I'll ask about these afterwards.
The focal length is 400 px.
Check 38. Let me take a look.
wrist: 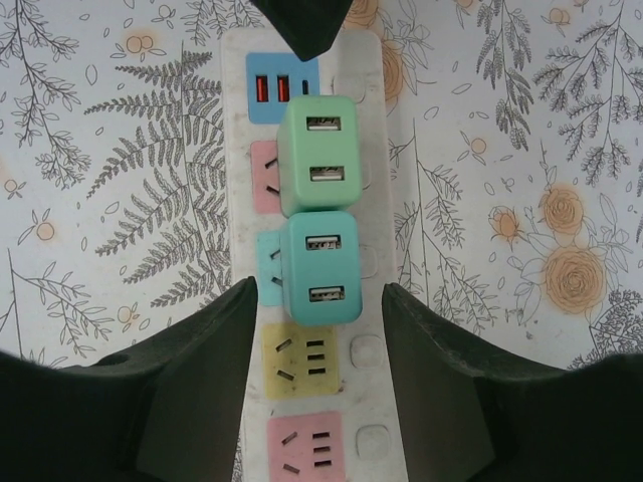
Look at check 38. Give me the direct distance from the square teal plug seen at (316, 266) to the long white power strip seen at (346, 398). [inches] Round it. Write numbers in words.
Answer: Three inches.
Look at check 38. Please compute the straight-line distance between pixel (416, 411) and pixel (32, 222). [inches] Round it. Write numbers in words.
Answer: Eight inches.
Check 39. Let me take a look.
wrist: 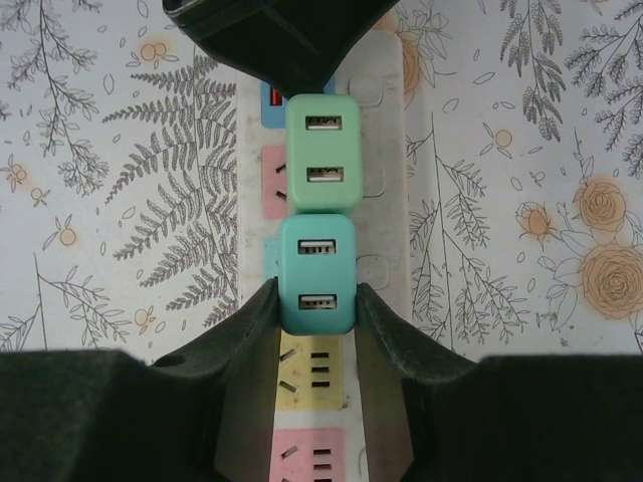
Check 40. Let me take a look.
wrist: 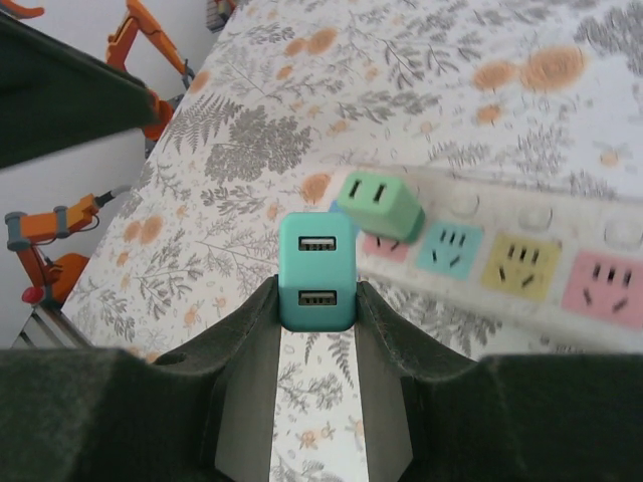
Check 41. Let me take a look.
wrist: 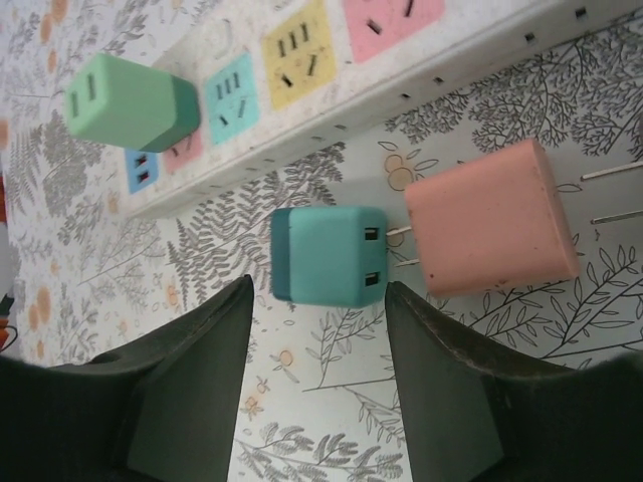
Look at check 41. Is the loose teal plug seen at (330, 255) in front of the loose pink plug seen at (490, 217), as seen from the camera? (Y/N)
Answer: N.
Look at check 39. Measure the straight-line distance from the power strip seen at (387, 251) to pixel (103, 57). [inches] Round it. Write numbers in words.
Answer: Seven inches.
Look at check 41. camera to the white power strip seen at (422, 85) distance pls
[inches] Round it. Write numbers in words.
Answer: Five inches.
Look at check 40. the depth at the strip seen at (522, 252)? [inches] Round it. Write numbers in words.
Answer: Nine inches.
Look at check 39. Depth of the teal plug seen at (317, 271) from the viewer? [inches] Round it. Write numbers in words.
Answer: Five inches.
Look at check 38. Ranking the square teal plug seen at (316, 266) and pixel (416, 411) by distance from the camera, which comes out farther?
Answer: The square teal plug seen at (316, 266).
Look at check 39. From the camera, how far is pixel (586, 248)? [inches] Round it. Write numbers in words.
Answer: Eight inches.
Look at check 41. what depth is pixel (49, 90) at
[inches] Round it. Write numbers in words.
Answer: Sixteen inches.
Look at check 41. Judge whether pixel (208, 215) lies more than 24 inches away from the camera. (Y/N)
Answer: N.
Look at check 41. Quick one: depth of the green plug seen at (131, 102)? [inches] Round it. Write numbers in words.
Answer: Seven inches.
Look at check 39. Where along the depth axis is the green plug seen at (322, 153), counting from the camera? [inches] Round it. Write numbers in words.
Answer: Five inches.
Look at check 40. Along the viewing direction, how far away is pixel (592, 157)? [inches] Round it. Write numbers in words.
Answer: Ten inches.
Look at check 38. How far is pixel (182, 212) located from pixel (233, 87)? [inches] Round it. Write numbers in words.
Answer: Three inches.
